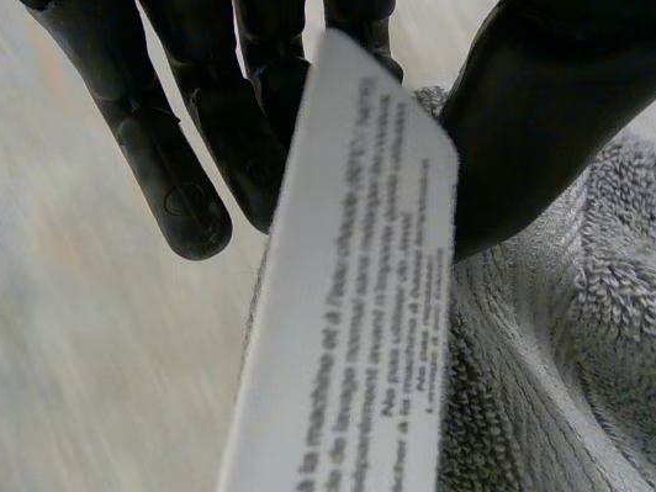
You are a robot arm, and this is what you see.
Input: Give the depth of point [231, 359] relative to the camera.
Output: About 0.510 m
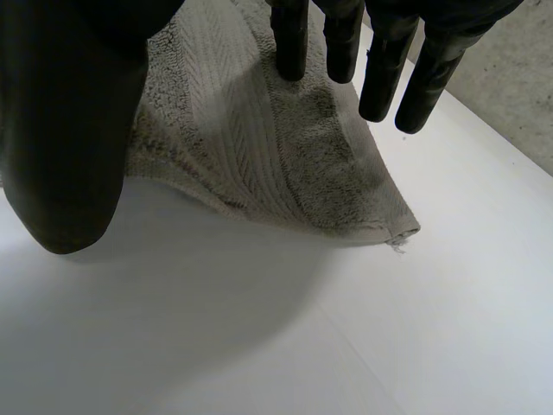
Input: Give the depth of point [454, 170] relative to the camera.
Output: About 0.311 m
